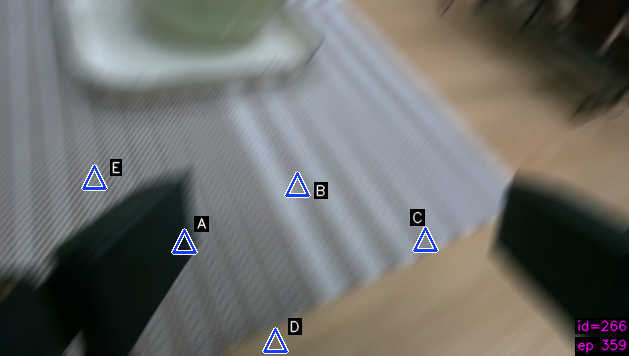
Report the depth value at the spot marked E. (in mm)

Approximately 150 mm.

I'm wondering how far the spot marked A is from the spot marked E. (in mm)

Approximately 94 mm.

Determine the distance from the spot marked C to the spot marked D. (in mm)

Approximately 89 mm.

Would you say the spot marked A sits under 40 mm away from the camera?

No.

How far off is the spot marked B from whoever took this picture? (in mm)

Approximately 170 mm.

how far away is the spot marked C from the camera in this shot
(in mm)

Approximately 166 mm.

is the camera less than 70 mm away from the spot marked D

No.

